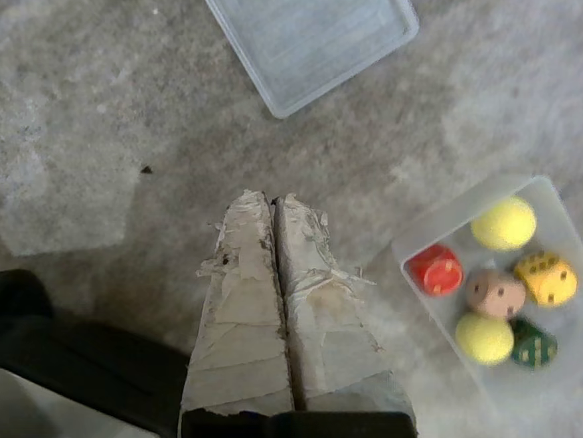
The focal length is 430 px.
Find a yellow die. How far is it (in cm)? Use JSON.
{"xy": [543, 270], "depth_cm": 50.7}
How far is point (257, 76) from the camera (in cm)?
48.7
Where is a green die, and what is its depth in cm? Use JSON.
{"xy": [534, 350], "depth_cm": 53.2}
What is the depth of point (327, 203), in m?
0.531
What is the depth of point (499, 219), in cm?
47.8
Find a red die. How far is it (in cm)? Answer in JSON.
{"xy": [434, 267], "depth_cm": 50.1}
